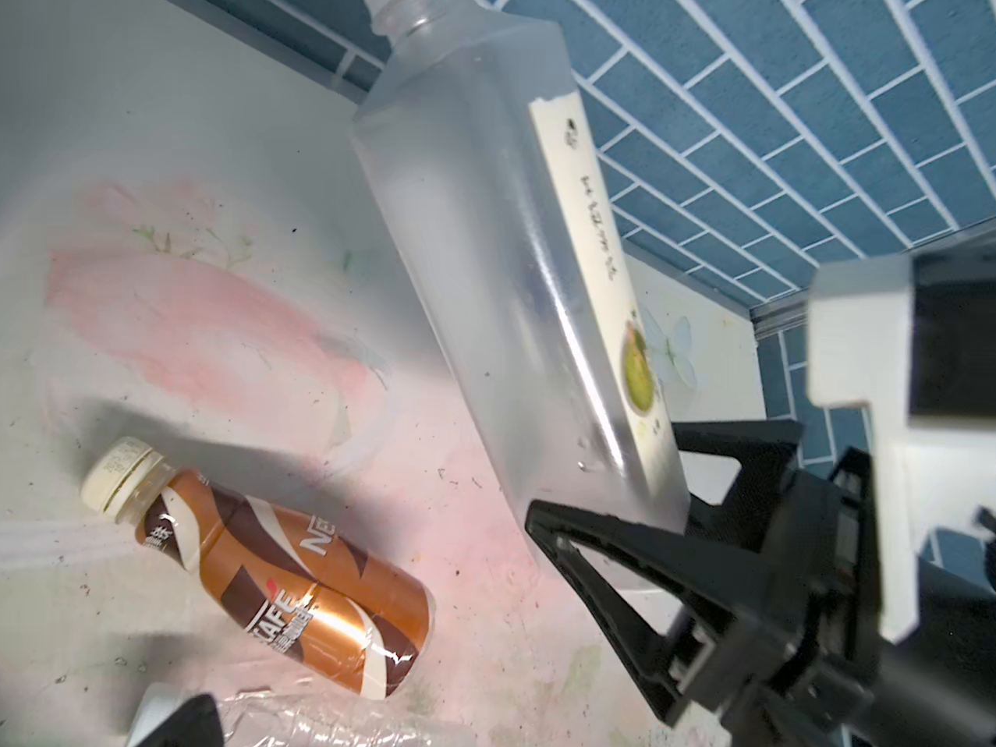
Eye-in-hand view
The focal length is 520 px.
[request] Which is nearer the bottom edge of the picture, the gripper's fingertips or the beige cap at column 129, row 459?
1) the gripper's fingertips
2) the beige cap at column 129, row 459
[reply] 1)
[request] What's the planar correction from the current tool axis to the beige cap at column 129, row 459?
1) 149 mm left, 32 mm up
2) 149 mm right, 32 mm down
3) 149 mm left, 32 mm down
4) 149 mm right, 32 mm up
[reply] 3)
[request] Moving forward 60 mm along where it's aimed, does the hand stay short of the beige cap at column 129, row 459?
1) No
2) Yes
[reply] 2)
